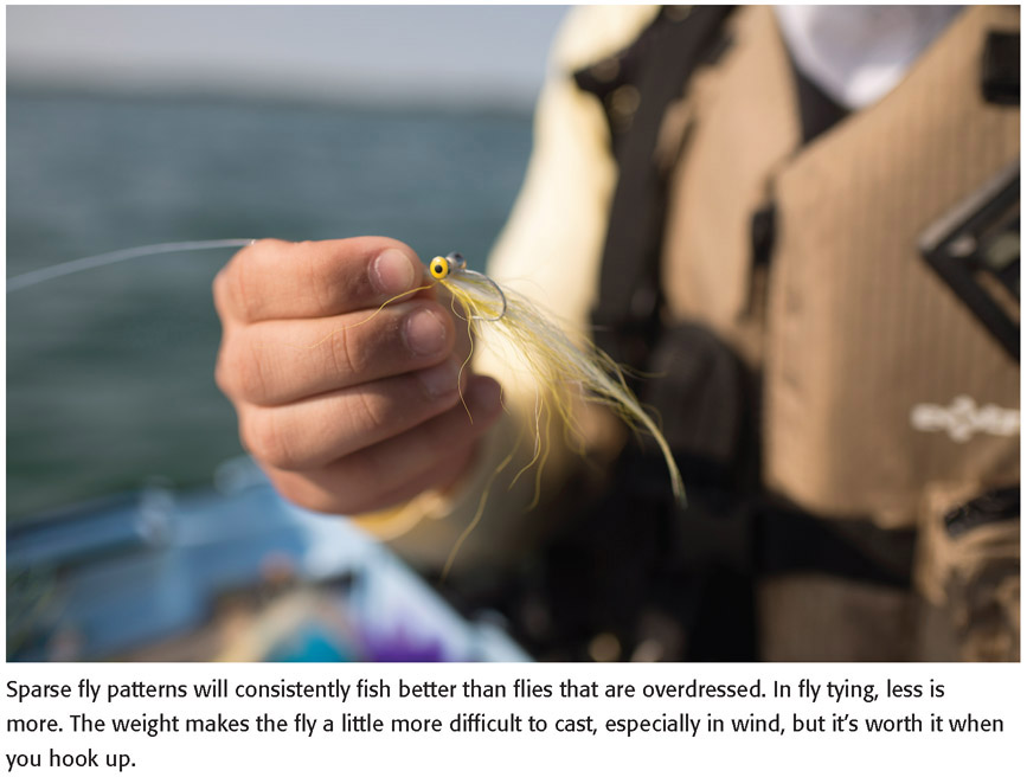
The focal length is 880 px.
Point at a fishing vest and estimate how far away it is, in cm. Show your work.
Location: (834, 319)
Edges: (753, 11), (924, 655)
Apparent span = √((924 − 753)² + (655 − 11)²) = 666 px
Real span ≈ 40.0 cm
Distance = focal length × real span / apparent span = 880 × 40.0 / 666 = 52.9 cm
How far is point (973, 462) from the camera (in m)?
0.518
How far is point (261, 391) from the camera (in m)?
0.415
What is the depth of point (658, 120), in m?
0.593
